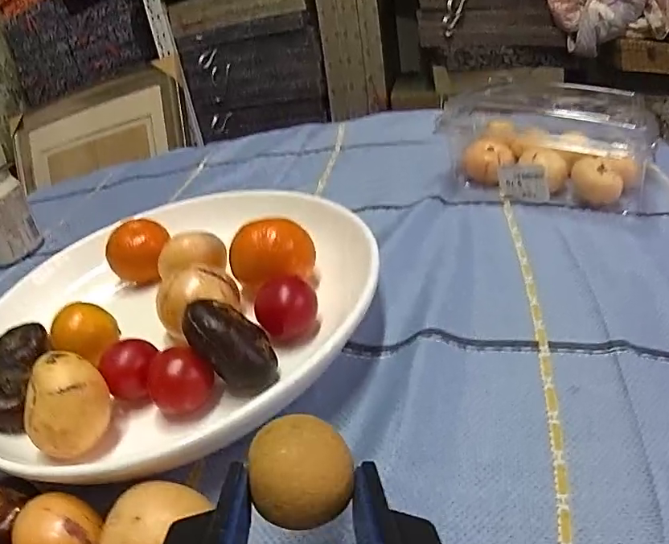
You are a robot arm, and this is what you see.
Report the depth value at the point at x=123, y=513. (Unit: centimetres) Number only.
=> 14
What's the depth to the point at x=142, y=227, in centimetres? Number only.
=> 31
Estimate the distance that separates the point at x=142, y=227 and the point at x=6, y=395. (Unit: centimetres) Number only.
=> 15
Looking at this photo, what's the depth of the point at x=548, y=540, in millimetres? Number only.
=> 142
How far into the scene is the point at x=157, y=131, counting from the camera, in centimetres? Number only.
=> 129
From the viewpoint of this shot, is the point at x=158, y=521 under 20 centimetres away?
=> Yes
